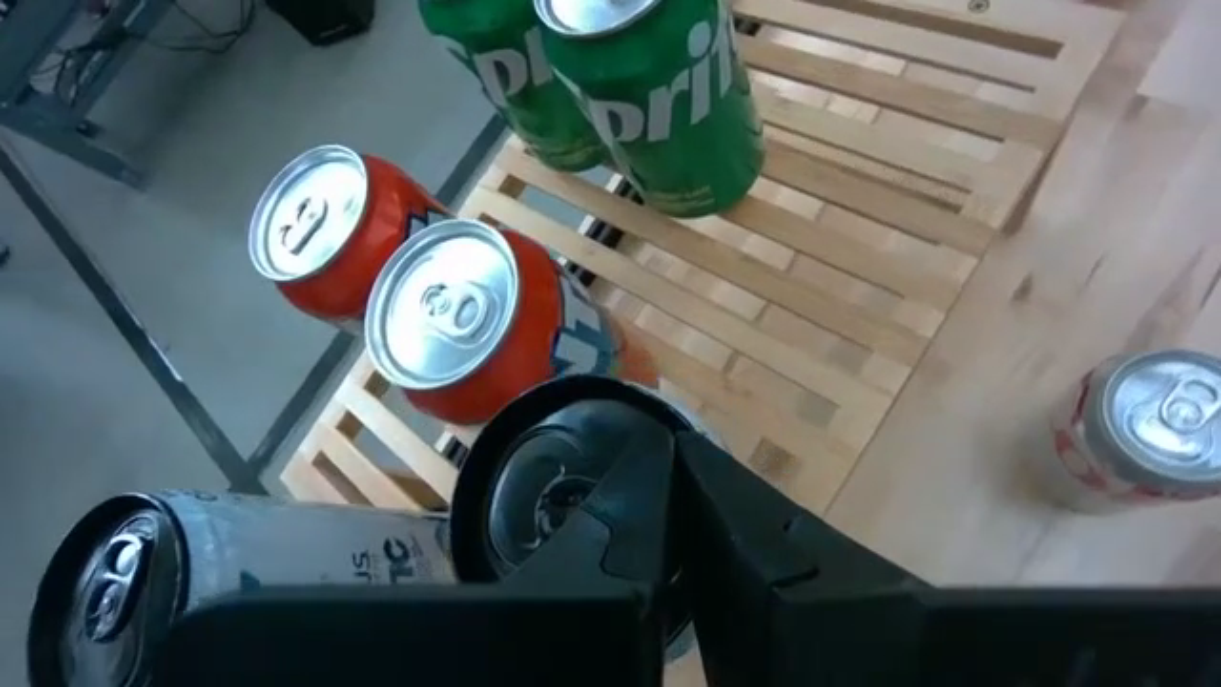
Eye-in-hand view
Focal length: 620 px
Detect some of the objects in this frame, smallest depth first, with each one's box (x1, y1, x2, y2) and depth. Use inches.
black soda can: [27, 490, 454, 687], 5.9 in
orange soda can: [364, 219, 658, 426], 7.0 in
green soda can: [534, 0, 763, 218], 8.2 in
orange soda can: [248, 145, 448, 334], 8.4 in
green soda can: [420, 0, 607, 172], 9.5 in
white and red can: [1040, 349, 1221, 513], 9.8 in
wooden slatted rack: [282, 0, 1122, 511], 11.0 in

